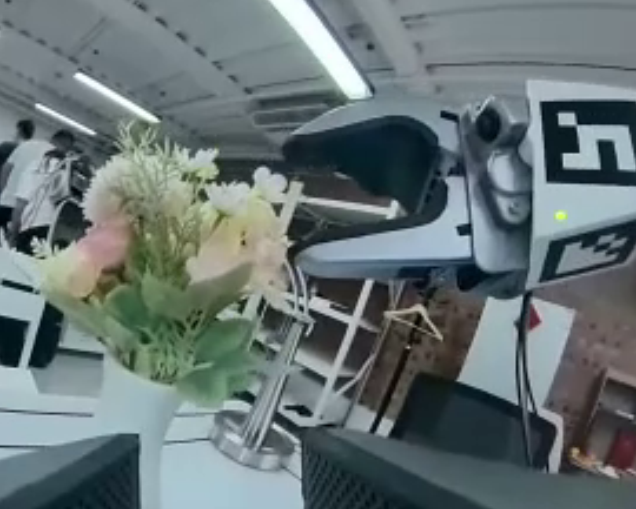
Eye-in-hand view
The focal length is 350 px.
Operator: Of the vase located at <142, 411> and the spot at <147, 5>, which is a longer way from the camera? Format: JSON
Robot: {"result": "spot at <147, 5>"}
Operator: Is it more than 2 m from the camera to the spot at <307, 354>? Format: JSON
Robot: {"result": true}
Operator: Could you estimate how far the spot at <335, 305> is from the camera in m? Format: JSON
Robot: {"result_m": 2.96}
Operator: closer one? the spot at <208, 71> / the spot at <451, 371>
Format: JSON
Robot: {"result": "spot at <451, 371>"}
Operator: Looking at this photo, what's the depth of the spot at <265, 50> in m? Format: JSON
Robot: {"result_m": 2.88}
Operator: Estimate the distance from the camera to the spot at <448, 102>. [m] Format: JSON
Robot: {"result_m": 2.89}
